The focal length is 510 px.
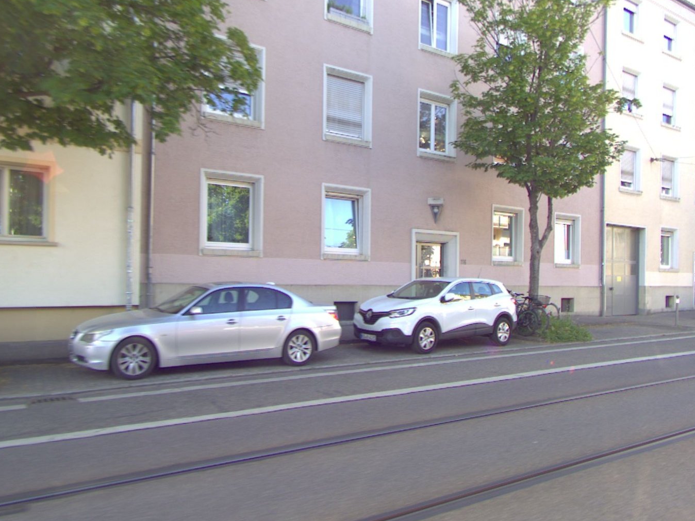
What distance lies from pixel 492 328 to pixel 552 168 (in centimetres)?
444

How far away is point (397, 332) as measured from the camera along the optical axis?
10.6 m

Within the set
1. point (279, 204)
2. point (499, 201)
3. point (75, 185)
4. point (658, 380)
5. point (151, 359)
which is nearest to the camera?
point (658, 380)

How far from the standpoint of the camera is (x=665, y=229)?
24795 mm

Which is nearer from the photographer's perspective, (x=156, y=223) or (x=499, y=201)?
(x=156, y=223)

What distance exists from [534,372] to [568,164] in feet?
26.1

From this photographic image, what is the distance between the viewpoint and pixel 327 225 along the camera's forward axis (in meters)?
14.6

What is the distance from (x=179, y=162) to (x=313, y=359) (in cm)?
572

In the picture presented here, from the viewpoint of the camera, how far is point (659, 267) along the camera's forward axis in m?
24.2

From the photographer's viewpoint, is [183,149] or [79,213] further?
[183,149]

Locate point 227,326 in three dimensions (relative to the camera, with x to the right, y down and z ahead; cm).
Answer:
(-202, 107, 836)

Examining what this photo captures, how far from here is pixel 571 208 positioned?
66.8 feet

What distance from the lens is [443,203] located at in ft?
54.1

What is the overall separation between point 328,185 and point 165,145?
452cm

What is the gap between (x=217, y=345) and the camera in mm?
8372

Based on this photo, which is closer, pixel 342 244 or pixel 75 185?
pixel 75 185

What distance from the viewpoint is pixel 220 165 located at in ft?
40.1

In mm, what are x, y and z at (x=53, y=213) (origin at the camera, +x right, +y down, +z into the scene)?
(-6005, -930, 10015)

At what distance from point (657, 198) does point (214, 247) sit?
21.1 metres

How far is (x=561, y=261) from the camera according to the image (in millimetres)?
20044

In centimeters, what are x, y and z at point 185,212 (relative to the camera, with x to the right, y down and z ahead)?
(-383, -109, 1173)

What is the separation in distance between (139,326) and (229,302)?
5.87 ft

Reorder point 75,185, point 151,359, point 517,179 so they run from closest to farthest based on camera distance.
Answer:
point 151,359 → point 75,185 → point 517,179
